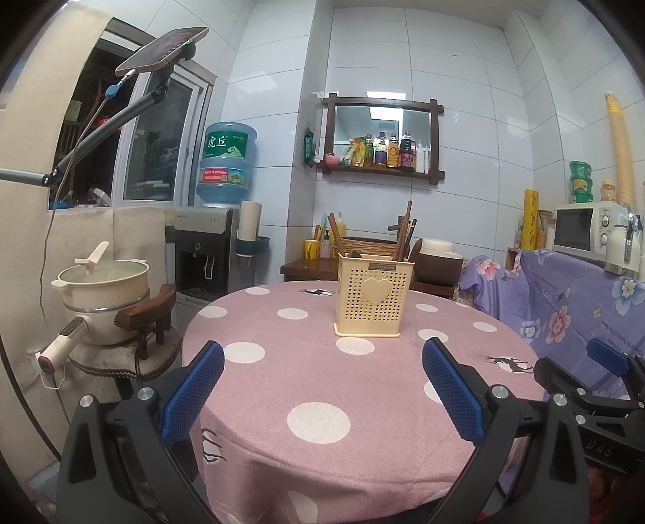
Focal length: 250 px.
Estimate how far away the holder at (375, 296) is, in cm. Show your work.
True span ≈ 13.2 cm
Edge pixels: (337, 294), (405, 298)
Apparent span = sqrt((405 - 337)^2 + (298 - 294)^2) = 68 px
Distance = focal length * true span / apparent span = 250 * 13.2 / 68 = 48.5 cm
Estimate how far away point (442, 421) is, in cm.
23.3
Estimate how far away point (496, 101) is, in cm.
106.9
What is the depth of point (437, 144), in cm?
123.9
